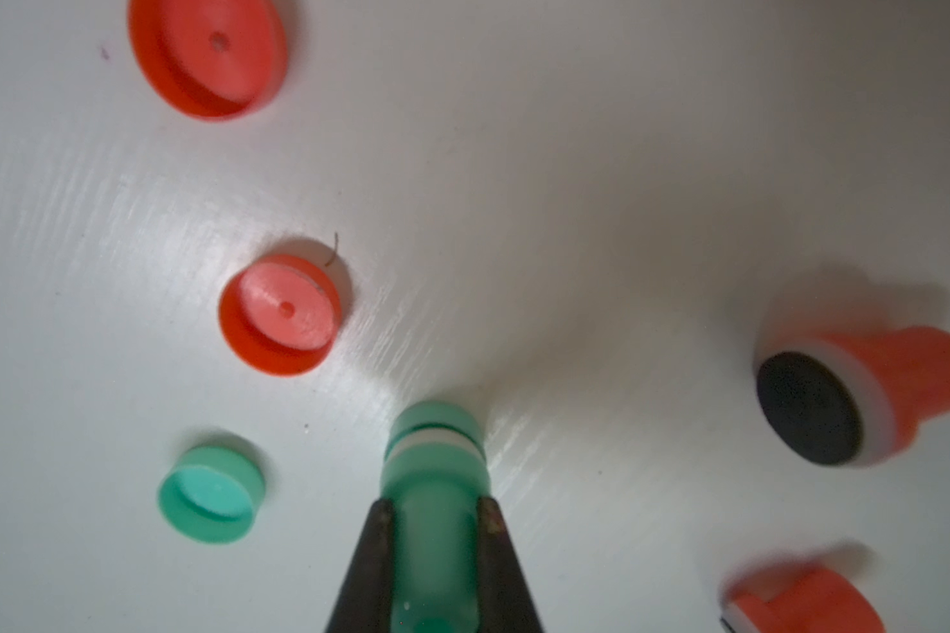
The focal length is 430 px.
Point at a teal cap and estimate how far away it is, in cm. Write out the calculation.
Pixel: (212, 493)
Endpoints: (168, 475), (256, 513)
Size in the image = √((256 - 168)² + (513 - 475)²) = 96 px
Physical size ≈ 2.6 cm
Depth = focal length · physical size / size in the image = 430 · 2.6 / 96 = 11.6 cm
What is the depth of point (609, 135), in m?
0.09
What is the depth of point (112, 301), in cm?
10.1
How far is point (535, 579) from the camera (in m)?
0.13
